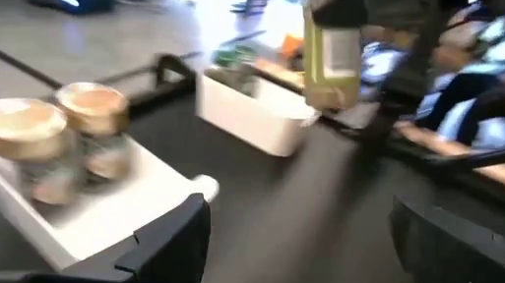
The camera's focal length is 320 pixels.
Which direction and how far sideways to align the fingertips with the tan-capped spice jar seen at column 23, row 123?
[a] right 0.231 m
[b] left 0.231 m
[b] left 0.231 m
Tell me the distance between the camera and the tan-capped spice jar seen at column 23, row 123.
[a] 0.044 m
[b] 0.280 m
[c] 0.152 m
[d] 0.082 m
[b] 0.280 m
